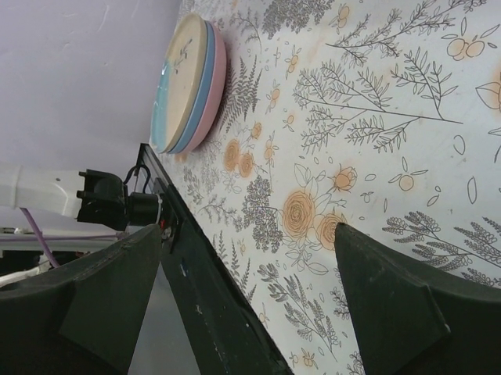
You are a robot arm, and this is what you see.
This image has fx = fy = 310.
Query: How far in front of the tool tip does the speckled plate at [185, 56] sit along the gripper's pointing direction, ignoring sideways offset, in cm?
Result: 35.2 centimeters
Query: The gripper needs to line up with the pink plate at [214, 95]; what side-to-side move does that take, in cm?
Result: 4.6 centimeters to the left
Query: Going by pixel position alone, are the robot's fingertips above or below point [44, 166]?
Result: Below
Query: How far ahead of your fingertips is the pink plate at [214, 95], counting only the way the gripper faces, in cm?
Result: 26.3 centimeters
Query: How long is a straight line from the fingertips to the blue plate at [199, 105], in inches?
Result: 10.7 inches
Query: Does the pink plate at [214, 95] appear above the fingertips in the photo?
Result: Yes
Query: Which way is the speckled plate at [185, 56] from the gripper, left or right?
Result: Left
